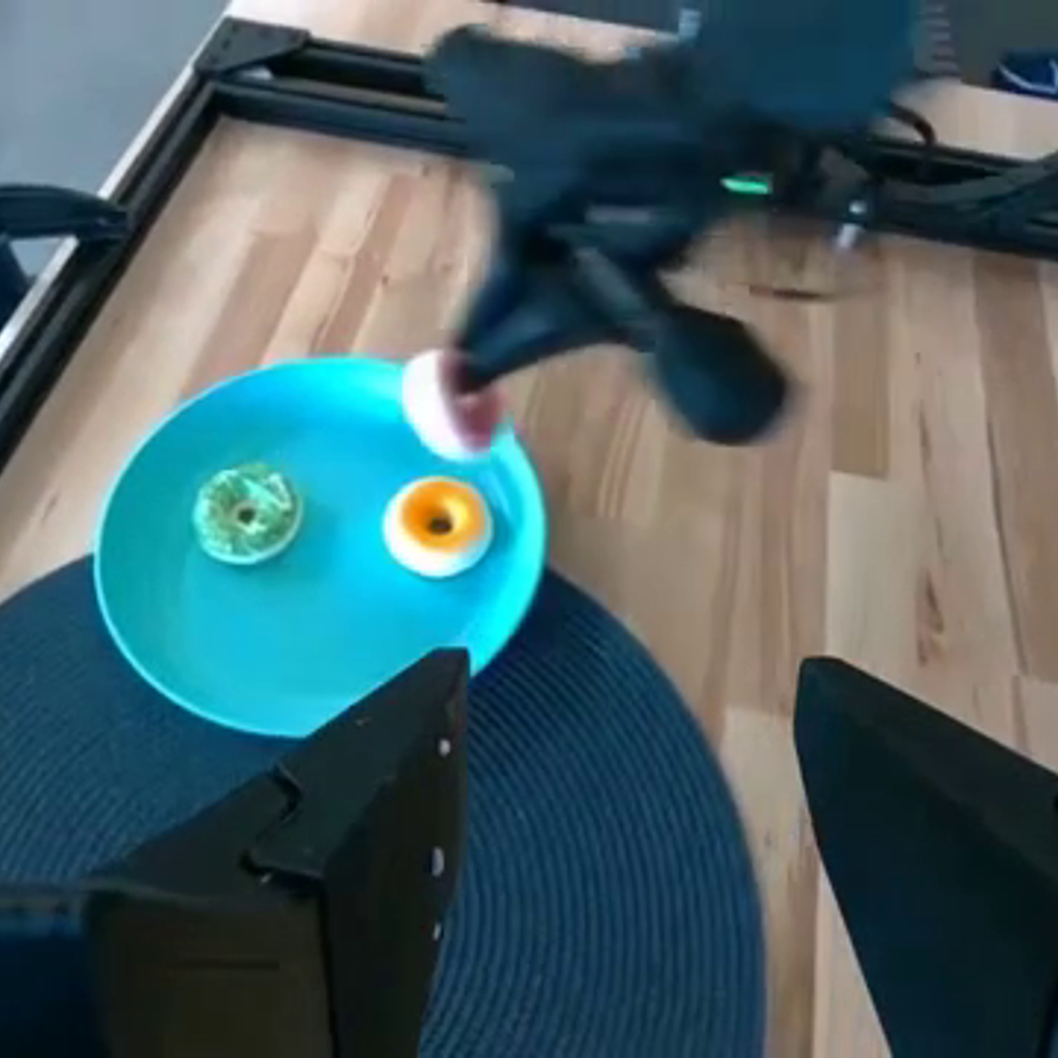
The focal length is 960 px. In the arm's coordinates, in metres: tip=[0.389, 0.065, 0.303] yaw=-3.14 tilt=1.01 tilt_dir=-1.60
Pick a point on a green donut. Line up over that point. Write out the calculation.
Green donut: at (248, 515)
Where the gripper would land: below the image
Error right in the image ≈ -0.148 m
Error up in the image ≈ 0.230 m
Image right, in the arm's axes = (cos(yaw), sin(yaw)) = (cos(-3.14), sin(-3.14)) = (-1.000, -0.002)
Image up, in the arm's axes = (-sin(yaw), cos(yaw)) = (0.002, -1.000)
Move = error right * image right + error up * image up = -0.148 * (-1.000, -0.002) + 0.230 * (0.002, -1.000) = (0.148, -0.230) m
New position = tip + move = (0.389, 0.065) + (0.148, -0.230) = (0.537, -0.165) m
Distance to move = sqrt(0.148^2 + (-0.230)^2) = 0.274 m
Lined up before moving (within 0.02 m)? 0.274 >= 0.02, so no
